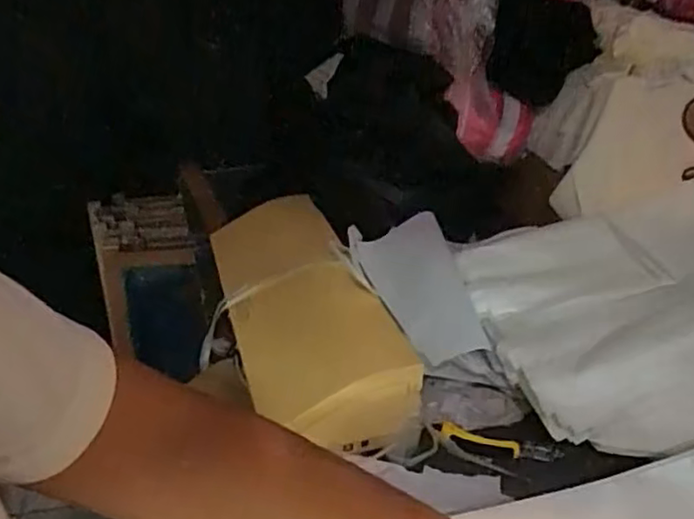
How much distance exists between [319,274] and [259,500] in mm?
606

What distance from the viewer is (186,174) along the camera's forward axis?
5.454 ft

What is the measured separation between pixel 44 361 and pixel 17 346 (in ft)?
0.046

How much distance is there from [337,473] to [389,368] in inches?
15.39

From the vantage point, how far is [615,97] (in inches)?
38.19

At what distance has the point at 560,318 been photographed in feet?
2.746

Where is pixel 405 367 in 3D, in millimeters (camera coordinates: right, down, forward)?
(69, 128, 762)

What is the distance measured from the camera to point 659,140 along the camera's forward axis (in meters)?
1.002

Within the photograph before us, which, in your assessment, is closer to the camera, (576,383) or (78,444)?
(78,444)

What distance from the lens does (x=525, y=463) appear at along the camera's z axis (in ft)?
2.587

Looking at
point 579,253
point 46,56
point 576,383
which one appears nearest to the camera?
point 576,383

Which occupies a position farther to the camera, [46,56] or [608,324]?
[46,56]

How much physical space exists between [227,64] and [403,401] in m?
0.834

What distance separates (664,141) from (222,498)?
0.907m

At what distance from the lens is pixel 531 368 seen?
77.5cm

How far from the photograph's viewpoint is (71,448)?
0.312 metres

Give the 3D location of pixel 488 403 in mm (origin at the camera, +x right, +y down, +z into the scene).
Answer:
(189, 193, 867)

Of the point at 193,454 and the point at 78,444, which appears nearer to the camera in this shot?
the point at 78,444

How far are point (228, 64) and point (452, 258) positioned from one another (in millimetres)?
665

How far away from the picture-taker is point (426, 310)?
0.886 meters

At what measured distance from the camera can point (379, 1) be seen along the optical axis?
3.404 ft

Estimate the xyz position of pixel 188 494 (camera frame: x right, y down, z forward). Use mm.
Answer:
(-87, 130, 358)

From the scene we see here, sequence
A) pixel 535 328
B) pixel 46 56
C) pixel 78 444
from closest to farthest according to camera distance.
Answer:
pixel 78 444 → pixel 535 328 → pixel 46 56
